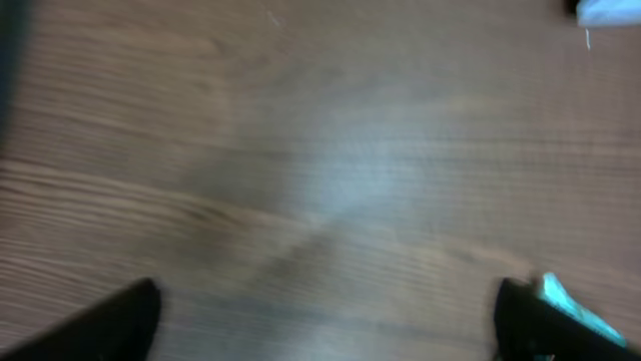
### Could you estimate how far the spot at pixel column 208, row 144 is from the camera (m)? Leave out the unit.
0.252

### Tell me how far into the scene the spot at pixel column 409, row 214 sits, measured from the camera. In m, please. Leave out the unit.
0.262

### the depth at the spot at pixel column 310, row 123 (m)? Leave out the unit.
0.259

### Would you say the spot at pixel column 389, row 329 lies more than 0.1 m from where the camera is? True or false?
True.

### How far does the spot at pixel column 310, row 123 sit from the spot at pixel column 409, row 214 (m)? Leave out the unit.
0.107

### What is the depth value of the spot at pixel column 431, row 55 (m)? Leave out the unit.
0.270

